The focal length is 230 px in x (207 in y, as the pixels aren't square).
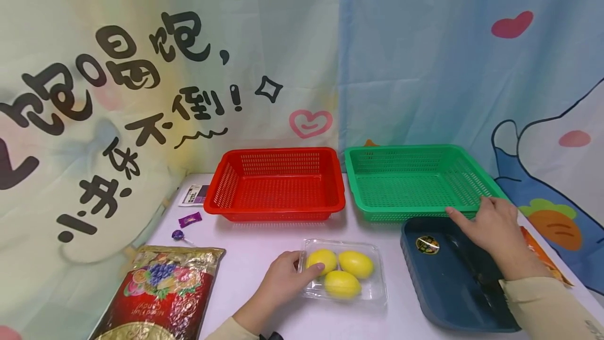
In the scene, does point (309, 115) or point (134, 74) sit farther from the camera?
point (309, 115)

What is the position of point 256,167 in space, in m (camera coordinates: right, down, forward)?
(-0.121, -0.009, 0.757)

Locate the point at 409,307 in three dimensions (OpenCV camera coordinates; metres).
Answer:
(0.228, 0.300, 0.459)

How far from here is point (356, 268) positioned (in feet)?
1.605

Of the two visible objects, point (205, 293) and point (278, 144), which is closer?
point (205, 293)

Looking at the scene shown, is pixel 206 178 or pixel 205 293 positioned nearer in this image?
pixel 205 293

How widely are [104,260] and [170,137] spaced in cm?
34.9

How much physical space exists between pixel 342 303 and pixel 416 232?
0.269 meters

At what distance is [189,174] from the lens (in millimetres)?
805

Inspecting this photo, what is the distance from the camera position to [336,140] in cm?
68.7

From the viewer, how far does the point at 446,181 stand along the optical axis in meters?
0.693

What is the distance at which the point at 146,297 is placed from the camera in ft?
1.525

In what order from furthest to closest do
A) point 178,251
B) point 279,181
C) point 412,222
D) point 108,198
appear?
1. point 279,181
2. point 412,222
3. point 178,251
4. point 108,198

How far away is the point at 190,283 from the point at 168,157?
382 mm

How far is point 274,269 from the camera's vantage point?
0.447 meters

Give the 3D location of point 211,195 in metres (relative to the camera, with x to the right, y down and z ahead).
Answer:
(-0.210, 0.071, 0.596)

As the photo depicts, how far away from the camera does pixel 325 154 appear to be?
0.712 metres

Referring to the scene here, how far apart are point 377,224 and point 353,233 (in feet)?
0.244

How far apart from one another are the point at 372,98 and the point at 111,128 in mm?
596

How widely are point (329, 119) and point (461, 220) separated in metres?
0.400

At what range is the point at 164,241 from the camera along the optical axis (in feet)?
1.969

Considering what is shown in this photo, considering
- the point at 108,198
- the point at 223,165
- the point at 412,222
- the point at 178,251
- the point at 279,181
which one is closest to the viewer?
the point at 108,198

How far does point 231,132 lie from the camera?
0.674m
